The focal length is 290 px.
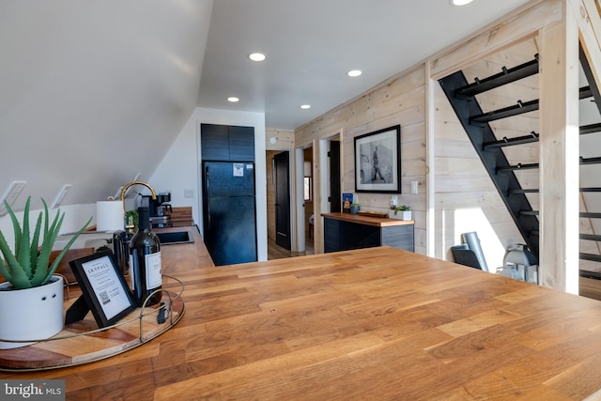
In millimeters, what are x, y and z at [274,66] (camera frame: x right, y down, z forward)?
(-254, -1318, 2852)

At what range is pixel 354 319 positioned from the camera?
2.50 feet

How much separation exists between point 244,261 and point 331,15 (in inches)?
135

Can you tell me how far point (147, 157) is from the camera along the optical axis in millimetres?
3006

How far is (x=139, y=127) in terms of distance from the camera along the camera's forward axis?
2.07 meters

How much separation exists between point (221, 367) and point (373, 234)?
8.36 feet

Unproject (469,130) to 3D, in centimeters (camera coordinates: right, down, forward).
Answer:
(161, -67, 277)

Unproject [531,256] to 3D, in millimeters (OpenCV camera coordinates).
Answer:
(2342, 572, 2951)

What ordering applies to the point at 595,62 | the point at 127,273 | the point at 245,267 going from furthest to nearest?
the point at 595,62, the point at 245,267, the point at 127,273

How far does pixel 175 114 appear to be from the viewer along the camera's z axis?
115 inches

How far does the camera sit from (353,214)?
3734 mm

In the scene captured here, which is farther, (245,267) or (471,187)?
(471,187)

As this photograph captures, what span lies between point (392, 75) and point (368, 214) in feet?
5.17

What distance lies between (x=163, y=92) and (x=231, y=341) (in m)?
1.97

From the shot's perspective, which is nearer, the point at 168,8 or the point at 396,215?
the point at 168,8

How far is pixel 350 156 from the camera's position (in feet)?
13.2

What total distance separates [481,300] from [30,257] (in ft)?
3.80

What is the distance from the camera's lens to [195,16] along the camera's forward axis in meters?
1.68

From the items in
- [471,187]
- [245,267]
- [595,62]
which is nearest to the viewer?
[245,267]

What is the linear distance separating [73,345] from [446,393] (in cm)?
72

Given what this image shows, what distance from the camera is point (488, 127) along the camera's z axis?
286cm

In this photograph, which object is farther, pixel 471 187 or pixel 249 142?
pixel 249 142

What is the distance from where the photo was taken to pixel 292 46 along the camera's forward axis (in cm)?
247
